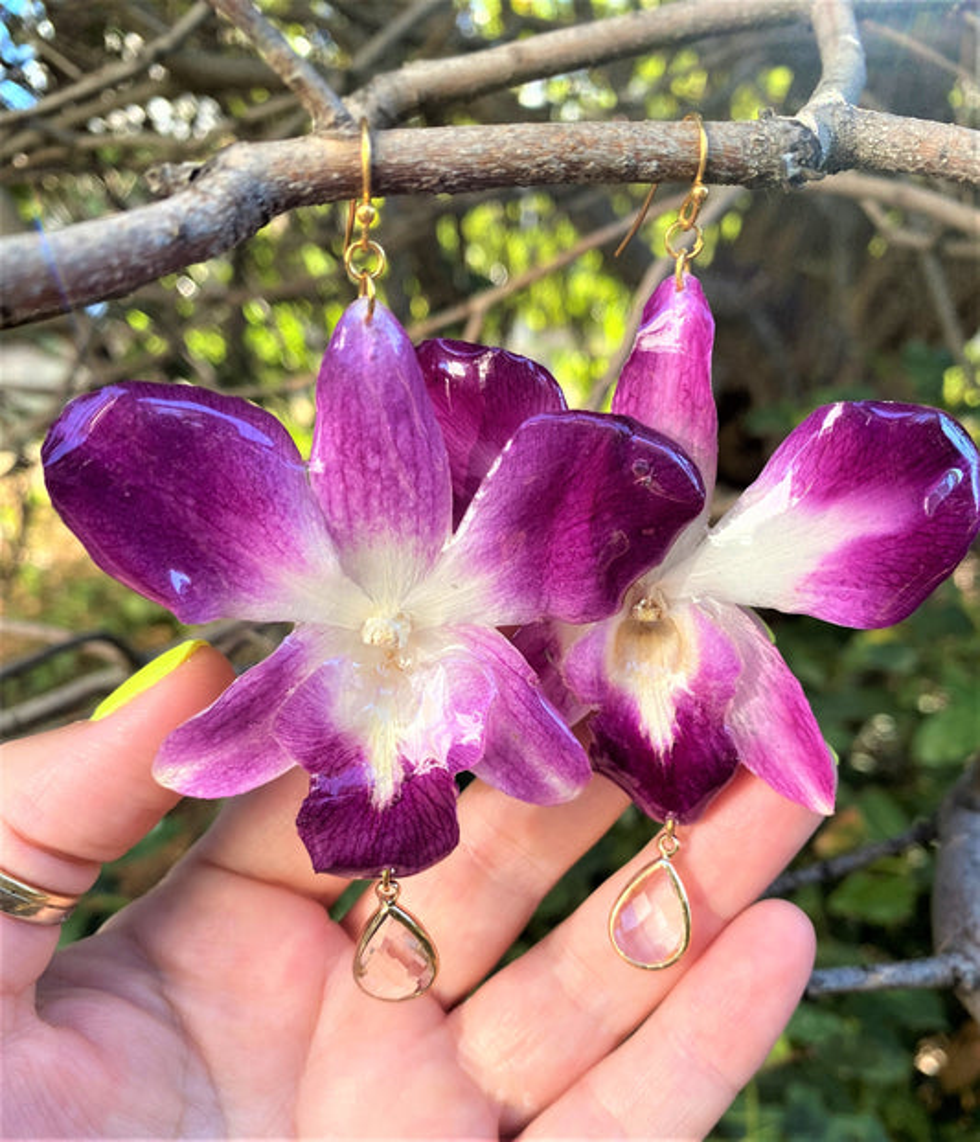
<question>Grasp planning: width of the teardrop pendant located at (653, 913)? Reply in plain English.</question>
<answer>Looks like 1.1 cm.</answer>
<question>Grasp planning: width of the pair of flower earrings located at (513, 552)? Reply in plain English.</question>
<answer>Looks like 9.8 cm.</answer>
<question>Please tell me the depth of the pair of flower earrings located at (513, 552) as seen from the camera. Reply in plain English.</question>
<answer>Around 17.5 cm.</answer>
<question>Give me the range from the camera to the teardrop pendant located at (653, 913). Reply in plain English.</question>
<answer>Around 21.7 cm.</answer>
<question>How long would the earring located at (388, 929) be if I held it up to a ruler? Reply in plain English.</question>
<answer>I'd guess 11.2 cm.</answer>
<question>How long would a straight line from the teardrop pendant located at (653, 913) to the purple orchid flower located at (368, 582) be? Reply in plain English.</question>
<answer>I'd say 7.0 cm.</answer>
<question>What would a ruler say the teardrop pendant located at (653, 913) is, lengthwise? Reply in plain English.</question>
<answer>It's about 2.1 cm long.</answer>
